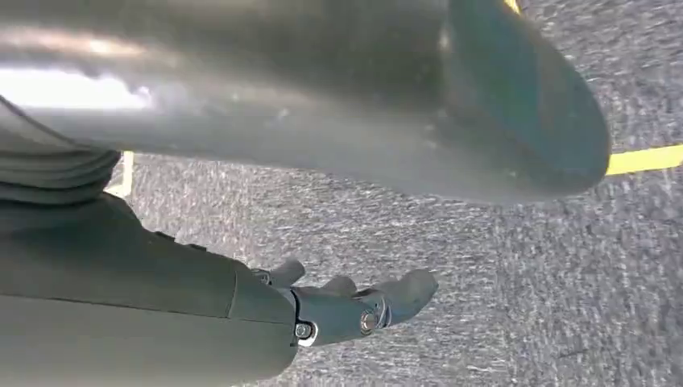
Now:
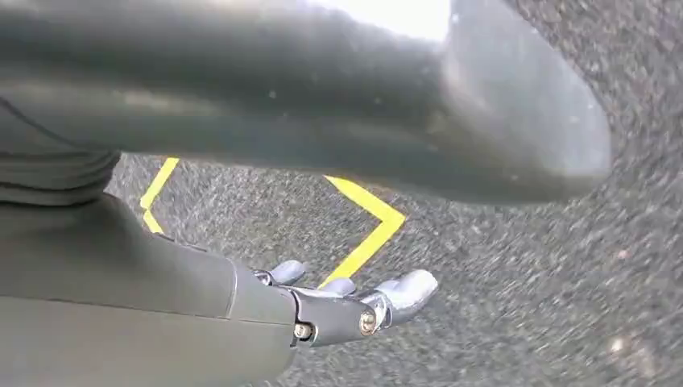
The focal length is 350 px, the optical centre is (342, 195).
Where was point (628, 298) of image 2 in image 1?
[649, 274]
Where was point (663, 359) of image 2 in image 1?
out of view
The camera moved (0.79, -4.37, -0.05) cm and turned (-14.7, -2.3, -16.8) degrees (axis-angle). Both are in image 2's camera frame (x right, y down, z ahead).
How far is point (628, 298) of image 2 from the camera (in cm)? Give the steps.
Same point in image 1: (649, 274)
Lens distortion: small
Without the rotation = (649, 274) rotated by (14.7, 2.3, 16.8) degrees = (634, 270)
Parallax in y = 270 − 298 = -28 px
Pixels from centre = 270 − 195 = 75 px
Depth = (focal length × move down − pixels from centre × move ahead) / parallax = (350 × (-4.37) − 75 × (-0.05)) / (-28) = (-1529.5 − (-3.75)) / (-28) = -1525.75 / (-28) = 54.5 cm
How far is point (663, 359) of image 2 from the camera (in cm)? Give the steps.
Same point in image 1: out of view, so can't triangulate
Estimated depth ≈ 54.0 cm
